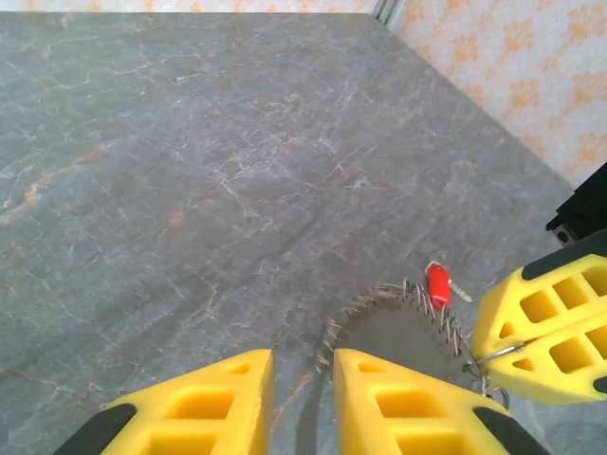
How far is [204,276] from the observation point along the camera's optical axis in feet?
0.98

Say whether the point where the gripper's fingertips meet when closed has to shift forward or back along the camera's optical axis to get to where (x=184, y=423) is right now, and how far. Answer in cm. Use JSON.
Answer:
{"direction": "back", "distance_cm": 3.4}

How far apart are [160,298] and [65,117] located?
21.5cm

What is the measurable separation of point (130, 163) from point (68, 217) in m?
0.08

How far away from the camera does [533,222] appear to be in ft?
1.57

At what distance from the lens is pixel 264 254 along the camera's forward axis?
0.33 metres

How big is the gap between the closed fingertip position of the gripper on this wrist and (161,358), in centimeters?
19.3

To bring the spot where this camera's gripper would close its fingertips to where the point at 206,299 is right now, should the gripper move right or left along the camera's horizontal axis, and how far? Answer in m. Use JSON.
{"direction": "left", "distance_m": 0.073}

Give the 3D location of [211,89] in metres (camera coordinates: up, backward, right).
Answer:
(0.167, -0.447, -0.106)

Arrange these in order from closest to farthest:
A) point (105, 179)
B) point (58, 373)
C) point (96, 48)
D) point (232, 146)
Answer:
point (58, 373) < point (105, 179) < point (232, 146) < point (96, 48)

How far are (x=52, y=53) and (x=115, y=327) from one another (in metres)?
0.33

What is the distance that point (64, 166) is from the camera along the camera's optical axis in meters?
0.32

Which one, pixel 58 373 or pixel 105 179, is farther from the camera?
pixel 105 179

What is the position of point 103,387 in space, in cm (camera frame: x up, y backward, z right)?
(-10.0, -23.3, -12.3)

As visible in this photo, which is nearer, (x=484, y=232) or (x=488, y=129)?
(x=484, y=232)

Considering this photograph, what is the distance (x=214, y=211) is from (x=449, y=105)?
1.506ft

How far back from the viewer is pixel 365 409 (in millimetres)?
64

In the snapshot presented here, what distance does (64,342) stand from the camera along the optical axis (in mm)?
241

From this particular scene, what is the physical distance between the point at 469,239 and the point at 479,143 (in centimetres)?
21.2

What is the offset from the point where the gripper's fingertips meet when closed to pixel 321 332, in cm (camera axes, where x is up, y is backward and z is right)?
(-4.9, -20.6, 1.7)

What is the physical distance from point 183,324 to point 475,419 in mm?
242

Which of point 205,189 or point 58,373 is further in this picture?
point 205,189

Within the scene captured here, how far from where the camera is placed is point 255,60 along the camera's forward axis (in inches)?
20.37

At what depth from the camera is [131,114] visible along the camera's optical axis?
0.38 meters

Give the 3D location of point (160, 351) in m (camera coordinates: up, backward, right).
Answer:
(-0.084, -0.255, -0.095)

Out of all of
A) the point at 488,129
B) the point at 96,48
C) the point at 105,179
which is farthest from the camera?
the point at 488,129

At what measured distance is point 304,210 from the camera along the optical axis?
373mm
